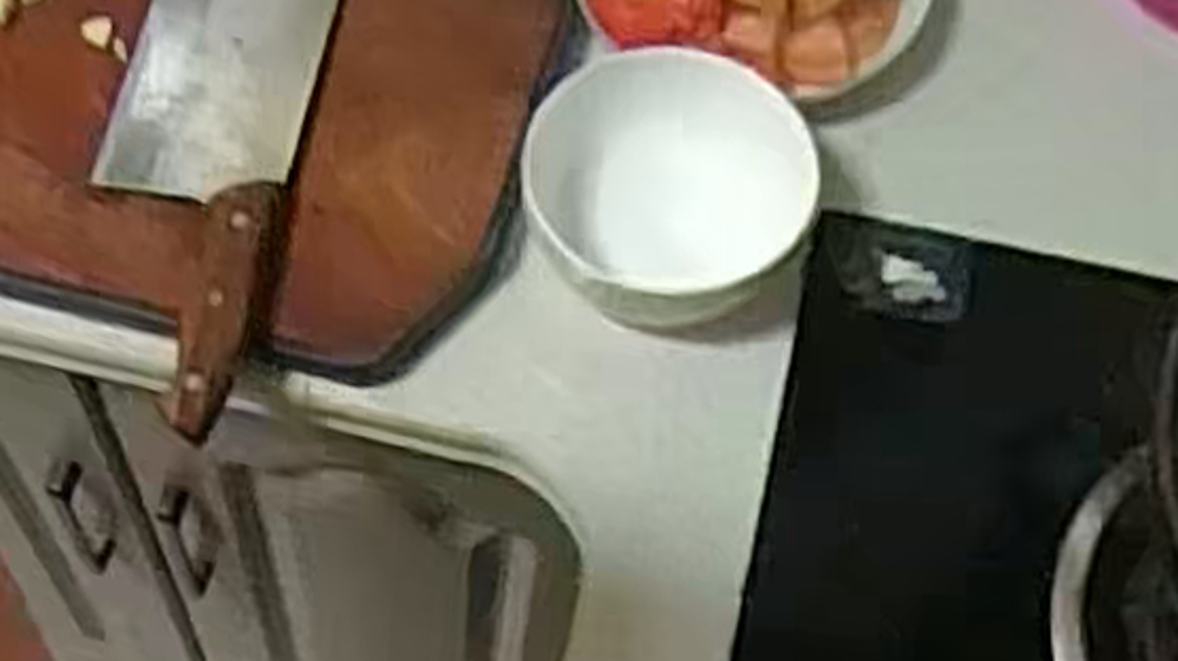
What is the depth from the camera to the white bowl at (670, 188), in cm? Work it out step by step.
Edge pixels: (521, 185), (822, 185)
True size parallel to the image plane ≈ 13.3 cm
Apparent size = 822 − 521 = 301 px
Focal length ≈ 1610 px
Distance from the camera = focal length × true size / apparent size = 1610 × 13.3 / 301 = 71.1 cm
